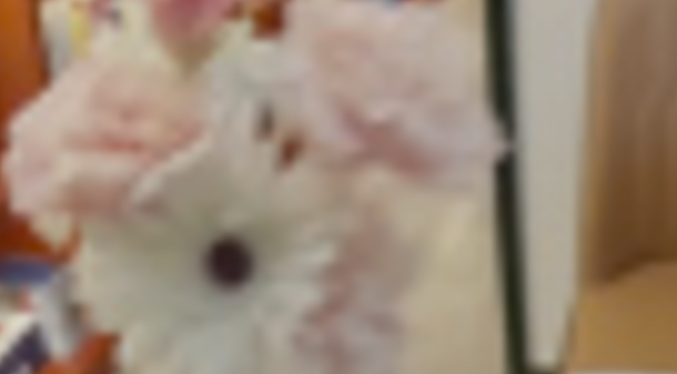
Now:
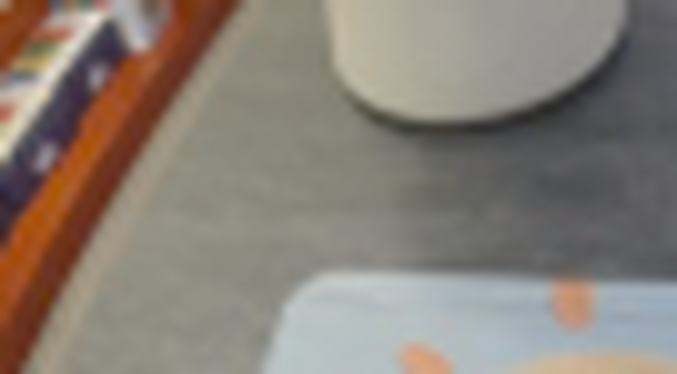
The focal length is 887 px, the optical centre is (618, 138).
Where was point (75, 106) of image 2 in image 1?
out of view
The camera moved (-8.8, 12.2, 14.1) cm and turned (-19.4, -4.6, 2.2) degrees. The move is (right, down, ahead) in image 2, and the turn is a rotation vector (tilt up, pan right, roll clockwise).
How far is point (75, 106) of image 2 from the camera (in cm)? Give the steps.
In image 1: out of view, so can't triangulate
Estimated depth ≈ 140.5 cm
